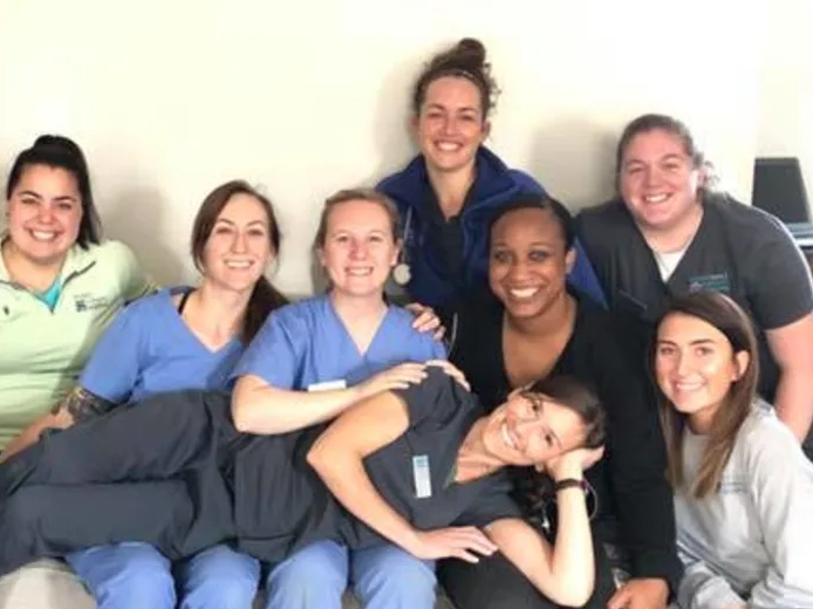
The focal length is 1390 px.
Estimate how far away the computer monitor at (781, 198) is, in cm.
406.6
